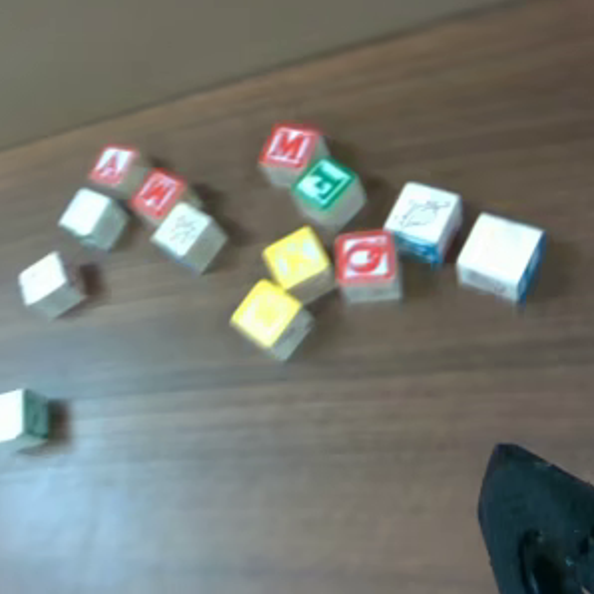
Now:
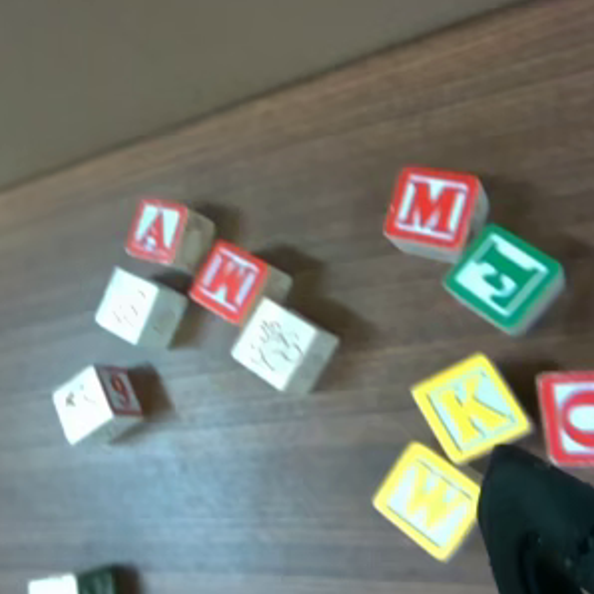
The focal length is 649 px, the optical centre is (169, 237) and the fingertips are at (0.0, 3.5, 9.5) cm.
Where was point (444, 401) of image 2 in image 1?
[282, 254]
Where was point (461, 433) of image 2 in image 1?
[289, 272]
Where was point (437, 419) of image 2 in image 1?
[276, 265]
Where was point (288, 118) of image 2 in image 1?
[211, 106]
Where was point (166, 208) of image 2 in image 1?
[121, 149]
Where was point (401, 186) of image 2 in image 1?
[273, 134]
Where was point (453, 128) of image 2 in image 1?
[313, 113]
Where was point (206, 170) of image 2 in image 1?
[153, 137]
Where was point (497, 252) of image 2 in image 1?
[322, 169]
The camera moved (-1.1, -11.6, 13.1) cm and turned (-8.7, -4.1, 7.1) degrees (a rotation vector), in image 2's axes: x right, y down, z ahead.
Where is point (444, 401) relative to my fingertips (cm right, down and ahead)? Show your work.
Match in image 1: (282, 254)
Lens distortion: small
Corrected for the turn = (282, 254) rotated by (8.7, 4.1, -7.1) degrees = (327, 137)
Disparity in y = 137 - 401 = -264 px
Pixels from centre = 137 - 237 = -100 px
Depth = (focal length * move down - pixels from centre * move ahead) / disparity = (649 * (-11.6) - (-100) * 13.1) / (-264) = (-7528.4 - (-1310)) / (-264) = -6218.4 / (-264) = 23.6 cm
Right of the camera = (x - centre x) * depth / focal length = (444 - 169) * 23.6 / 649 = 10.0 cm
Down from the camera = (y - centre y) * depth / focal length = (401 - 237) * 23.6 / 649 = 6.0 cm
Offset = (right, down, depth) - fingertips = (10.0, 6.0, 23.6) - (0.0, 3.5, 9.5) = (10.0, 2.5, 14.1) cm
Is that point where the fingertips would close? no
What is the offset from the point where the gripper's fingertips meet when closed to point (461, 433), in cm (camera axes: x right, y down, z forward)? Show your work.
Match in image 1: (289, 272)
Lens distortion: small
Corrected for the turn = (289, 272) rotated by (8.7, 4.1, -7.1) degrees = (336, 155)
Disparity in y = 155 - 433 = -278 px
Pixels from centre = 155 - 237 = -82 px
Depth = (focal length * move down - pixels from centre * move ahead) / disparity = (649 * (-11.6) - (-82) * 13.1) / (-278) = (-7528.4 - (-1074.2)) / (-278) = -6454.2 / (-278) = 23.2 cm
Right of the camera = (x - centre x) * depth / focal length = (461 - 169) * 23.2 / 649 = 10.4 cm
Down from the camera = (y - centre y) * depth / focal length = (433 - 237) * 23.2 / 649 = 7.0 cm
Offset = (right, down, depth) - fingertips = (10.4, 7.0, 23.2) - (0.0, 3.5, 9.5) = (10.4, 3.5, 13.7) cm
Is that point where the fingertips would close? no
